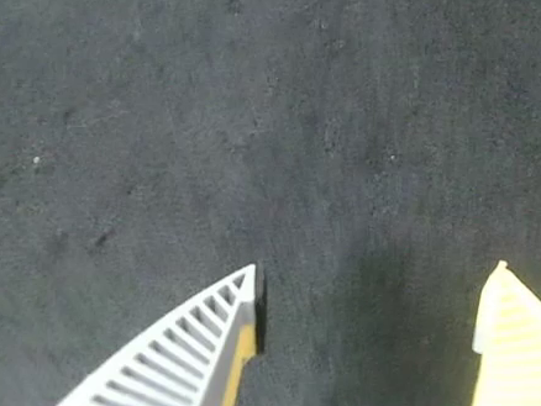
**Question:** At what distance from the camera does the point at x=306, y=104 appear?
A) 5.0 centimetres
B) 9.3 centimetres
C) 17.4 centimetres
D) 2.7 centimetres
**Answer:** C)

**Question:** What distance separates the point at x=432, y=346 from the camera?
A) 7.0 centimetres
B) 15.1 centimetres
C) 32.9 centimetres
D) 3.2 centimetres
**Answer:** B)

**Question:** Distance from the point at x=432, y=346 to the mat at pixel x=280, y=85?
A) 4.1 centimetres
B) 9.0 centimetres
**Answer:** B)

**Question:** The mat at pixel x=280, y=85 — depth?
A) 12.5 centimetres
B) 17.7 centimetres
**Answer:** B)

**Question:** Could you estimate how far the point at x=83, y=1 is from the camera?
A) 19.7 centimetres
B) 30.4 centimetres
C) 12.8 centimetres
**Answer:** A)

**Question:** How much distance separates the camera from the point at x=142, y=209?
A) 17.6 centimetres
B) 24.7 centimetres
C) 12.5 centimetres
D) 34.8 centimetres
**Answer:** A)

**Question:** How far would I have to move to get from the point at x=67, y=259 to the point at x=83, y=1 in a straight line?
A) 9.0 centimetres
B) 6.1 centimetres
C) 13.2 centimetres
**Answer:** A)

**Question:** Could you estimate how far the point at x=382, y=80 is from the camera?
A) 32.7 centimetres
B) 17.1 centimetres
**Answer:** B)

